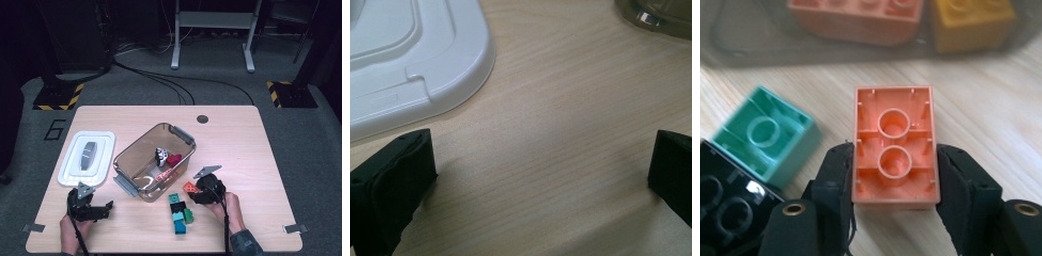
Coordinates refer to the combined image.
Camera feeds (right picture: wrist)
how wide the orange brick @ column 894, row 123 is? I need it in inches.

1.1

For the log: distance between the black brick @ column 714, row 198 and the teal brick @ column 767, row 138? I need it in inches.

1.2

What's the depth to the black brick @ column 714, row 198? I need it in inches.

4.1

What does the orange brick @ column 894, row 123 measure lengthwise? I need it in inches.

1.7

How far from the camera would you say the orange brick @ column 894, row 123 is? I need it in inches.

4.0

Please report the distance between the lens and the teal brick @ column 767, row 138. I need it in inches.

4.6

